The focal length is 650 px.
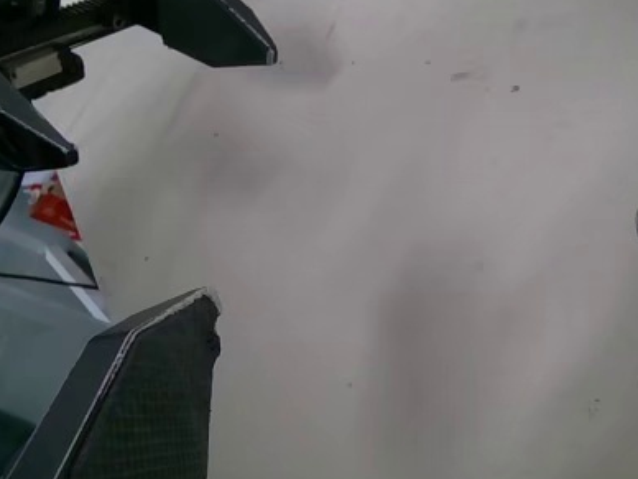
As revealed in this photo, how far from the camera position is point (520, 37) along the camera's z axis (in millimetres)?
178

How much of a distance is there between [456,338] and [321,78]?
111mm

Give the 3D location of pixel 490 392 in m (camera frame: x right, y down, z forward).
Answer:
(0.037, 0.032, 0.134)

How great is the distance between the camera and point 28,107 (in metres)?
0.170

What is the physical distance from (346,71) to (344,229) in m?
0.063

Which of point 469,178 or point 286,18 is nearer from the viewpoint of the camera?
point 469,178

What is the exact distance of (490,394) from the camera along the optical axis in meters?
0.134

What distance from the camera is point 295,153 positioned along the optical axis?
20.7 centimetres

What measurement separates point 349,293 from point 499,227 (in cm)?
4.2

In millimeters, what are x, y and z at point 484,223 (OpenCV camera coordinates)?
(41, -4, 155)

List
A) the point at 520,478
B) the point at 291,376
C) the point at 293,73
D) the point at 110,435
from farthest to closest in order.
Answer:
the point at 293,73 → the point at 291,376 → the point at 520,478 → the point at 110,435

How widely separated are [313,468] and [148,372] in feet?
0.263

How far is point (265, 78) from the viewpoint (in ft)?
0.770

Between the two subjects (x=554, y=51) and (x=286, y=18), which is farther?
(x=286, y=18)

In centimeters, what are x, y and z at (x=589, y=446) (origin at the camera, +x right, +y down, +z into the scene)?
(5.1, 3.9, 11.8)

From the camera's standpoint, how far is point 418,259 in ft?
0.527

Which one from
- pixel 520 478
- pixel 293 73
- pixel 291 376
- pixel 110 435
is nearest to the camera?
pixel 110 435

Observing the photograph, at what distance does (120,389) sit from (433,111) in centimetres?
13.4

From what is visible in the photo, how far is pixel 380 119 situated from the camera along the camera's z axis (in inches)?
7.62

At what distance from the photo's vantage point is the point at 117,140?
0.267 meters

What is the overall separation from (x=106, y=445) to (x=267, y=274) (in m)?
0.119

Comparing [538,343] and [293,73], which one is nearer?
[538,343]

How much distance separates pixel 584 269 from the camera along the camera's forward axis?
5.32 inches
